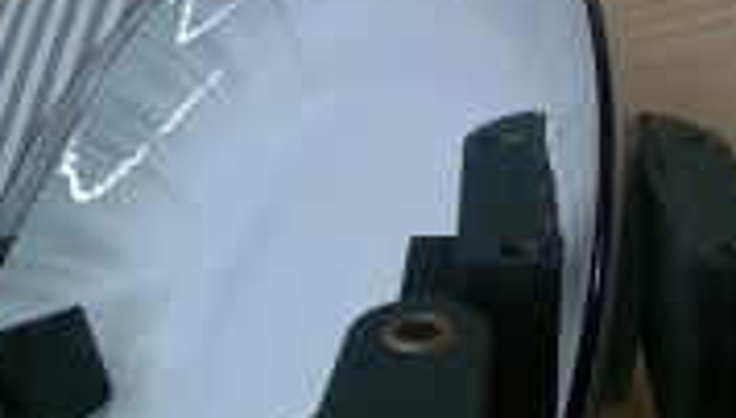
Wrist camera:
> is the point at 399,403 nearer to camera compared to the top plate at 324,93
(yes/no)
yes
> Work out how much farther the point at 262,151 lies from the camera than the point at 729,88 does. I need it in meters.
0.061
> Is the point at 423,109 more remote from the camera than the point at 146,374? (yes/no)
no
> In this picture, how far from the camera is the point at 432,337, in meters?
0.073
